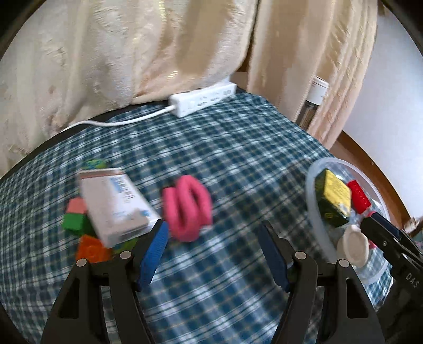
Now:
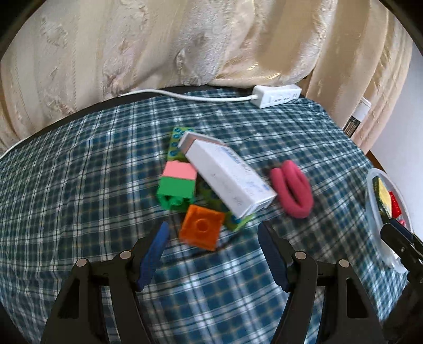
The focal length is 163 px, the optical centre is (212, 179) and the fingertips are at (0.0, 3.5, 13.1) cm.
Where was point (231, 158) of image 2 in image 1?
[115, 188]
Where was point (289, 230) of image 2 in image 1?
[177, 253]
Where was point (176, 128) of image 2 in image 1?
[88, 162]
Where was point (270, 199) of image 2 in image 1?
[143, 226]
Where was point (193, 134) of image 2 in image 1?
[84, 171]
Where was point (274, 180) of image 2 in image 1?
[165, 202]
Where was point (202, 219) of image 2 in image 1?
[91, 246]
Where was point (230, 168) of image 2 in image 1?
[103, 202]
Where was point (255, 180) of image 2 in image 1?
[132, 207]
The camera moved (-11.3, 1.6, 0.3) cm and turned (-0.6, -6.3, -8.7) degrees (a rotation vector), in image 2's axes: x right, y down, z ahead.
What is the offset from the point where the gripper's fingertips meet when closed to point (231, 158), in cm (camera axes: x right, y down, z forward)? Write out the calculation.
In image 1: (115, 188)
Lens distortion: too large to triangulate
Estimated depth ≈ 16.0 cm
Right of the camera = (x - centre x) × depth / focal length = (231 - 212) × 16.0 / 163 = 1.9 cm
Down from the camera = (y - centre y) × depth / focal length = (158 - 179) × 16.0 / 163 = -2.1 cm
From the fingertips = (right, down, depth) - fingertips = (1.9, -2.1, 16.0) - (0.0, 3.5, 13.1) = (1.9, -5.6, 2.9) cm
Is that point where the fingertips would close? no
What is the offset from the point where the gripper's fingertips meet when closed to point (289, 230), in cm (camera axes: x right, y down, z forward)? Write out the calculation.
In image 1: (177, 253)
Lens distortion: too large to triangulate
Estimated depth ≈ 15.9 cm
Right of the camera ≈ 8.5 cm
Down from the camera ≈ 5.6 cm
From the fingertips = (right, down, depth) - fingertips = (8.5, 5.6, 15.9) - (0.0, 3.5, 13.1) = (8.5, 2.1, 2.8) cm
Is that point where the fingertips would close? no
